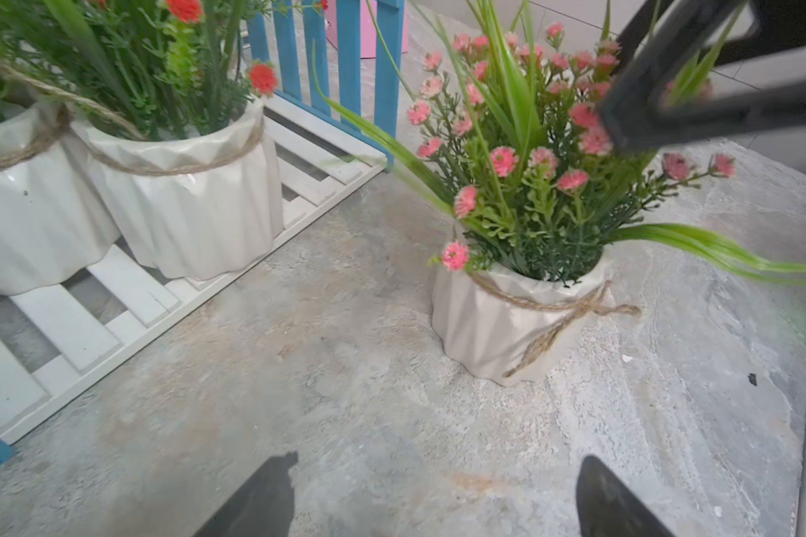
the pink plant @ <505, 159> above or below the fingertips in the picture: above
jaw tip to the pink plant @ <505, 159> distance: 95mm
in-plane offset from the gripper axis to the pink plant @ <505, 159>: right 24mm; up 45mm
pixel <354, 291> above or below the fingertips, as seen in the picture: above
